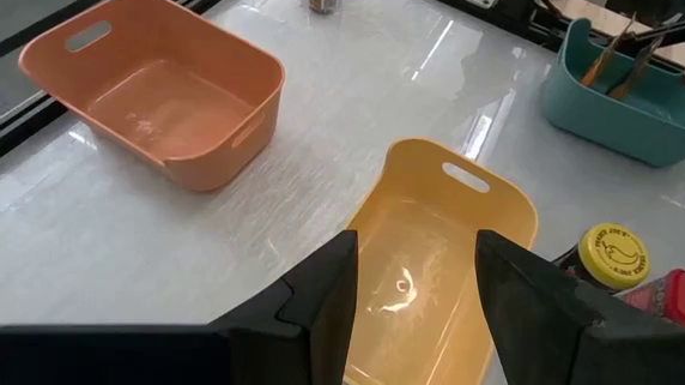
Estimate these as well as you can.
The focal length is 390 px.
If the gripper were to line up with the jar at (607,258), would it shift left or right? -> right
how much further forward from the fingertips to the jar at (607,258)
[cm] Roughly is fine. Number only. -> 15
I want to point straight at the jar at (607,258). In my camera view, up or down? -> down
